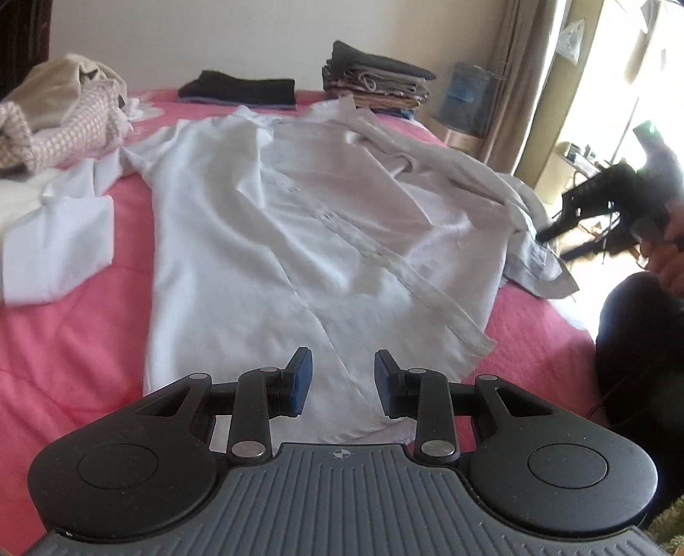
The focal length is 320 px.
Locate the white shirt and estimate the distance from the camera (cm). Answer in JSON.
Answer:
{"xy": [299, 239], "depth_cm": 30.7}

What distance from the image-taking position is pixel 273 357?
8.27 inches

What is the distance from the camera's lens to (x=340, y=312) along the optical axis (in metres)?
0.251

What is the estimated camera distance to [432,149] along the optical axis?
1.555 ft

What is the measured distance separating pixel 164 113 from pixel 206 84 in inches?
7.60

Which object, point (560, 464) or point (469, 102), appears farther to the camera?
point (469, 102)

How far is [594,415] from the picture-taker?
0.763 feet

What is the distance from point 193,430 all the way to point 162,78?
6.141ft

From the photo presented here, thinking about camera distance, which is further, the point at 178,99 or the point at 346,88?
the point at 346,88

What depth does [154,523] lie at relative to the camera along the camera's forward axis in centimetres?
3.5

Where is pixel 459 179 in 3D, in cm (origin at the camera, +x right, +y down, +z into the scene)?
(17.7, -15.8, 45.2)

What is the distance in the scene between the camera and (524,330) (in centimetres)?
29.0

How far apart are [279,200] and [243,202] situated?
45mm

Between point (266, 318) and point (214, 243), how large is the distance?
0.095m

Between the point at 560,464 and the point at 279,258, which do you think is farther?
the point at 279,258

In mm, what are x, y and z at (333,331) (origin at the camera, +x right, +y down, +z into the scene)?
(-6, 34, 238)

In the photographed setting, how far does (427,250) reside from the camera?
33.4cm

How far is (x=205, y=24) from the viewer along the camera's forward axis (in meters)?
1.125
